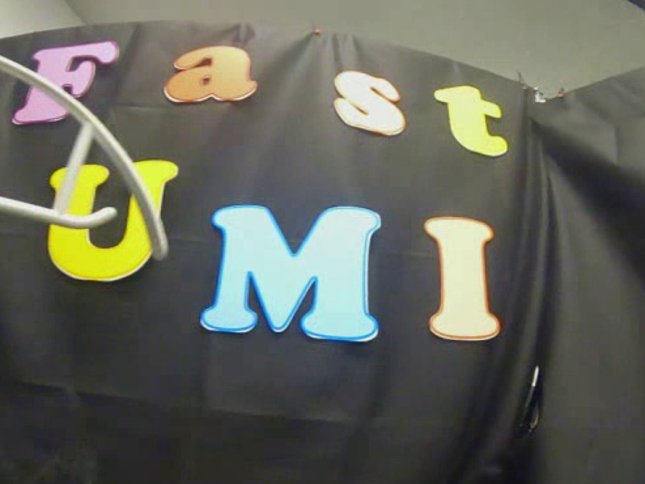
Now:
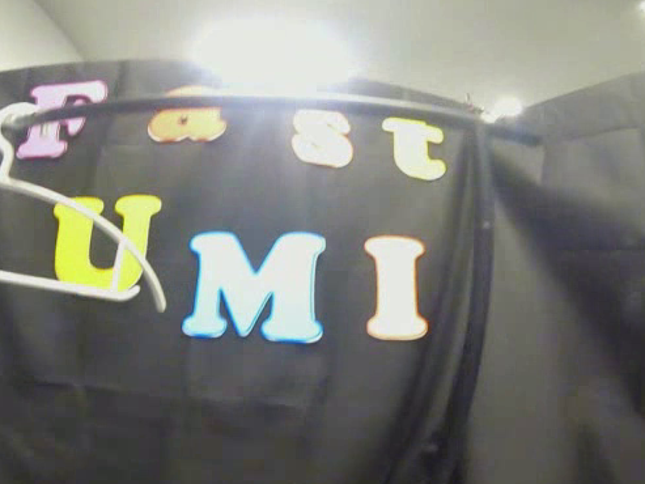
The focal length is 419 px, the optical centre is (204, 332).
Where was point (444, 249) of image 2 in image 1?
[511, 236]
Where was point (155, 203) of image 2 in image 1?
[170, 170]
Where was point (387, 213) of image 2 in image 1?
[448, 192]
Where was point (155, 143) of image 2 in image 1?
[172, 104]
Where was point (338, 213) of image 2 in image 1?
[391, 189]
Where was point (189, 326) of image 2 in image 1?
[209, 318]
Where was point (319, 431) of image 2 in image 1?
[366, 451]
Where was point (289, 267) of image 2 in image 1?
[336, 248]
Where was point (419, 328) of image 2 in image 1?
[490, 328]
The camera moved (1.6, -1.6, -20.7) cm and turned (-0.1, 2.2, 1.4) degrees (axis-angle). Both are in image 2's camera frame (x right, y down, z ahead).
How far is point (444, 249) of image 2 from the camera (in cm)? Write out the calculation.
Same point in image 1: (511, 236)
Lens distortion: too large to triangulate
Depth by eye ~ 98.9 cm
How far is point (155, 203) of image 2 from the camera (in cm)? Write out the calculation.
Same point in image 1: (170, 170)
Lens distortion: too large to triangulate
Depth by eye ~ 106.5 cm
